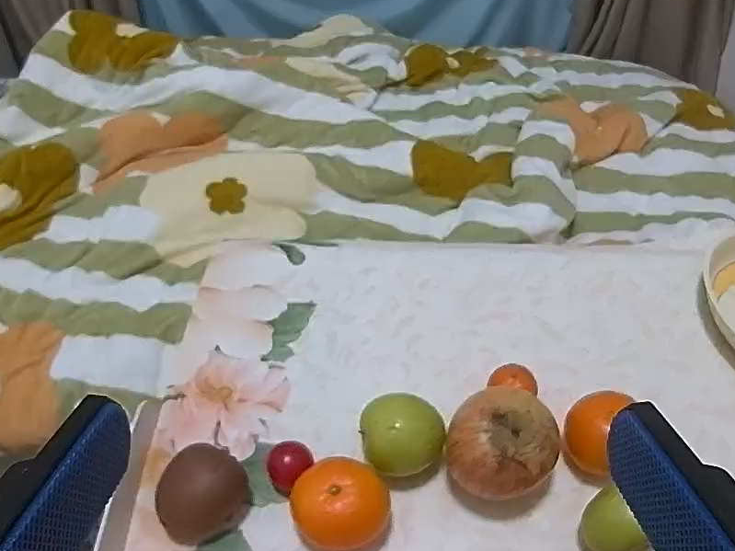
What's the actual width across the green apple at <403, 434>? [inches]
Something like 2.0 in.
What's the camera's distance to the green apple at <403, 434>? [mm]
Depth: 328 mm.
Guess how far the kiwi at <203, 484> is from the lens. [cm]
Looks like 30.7 cm.
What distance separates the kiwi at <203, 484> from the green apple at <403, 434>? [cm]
They're about 12.5 cm apart.
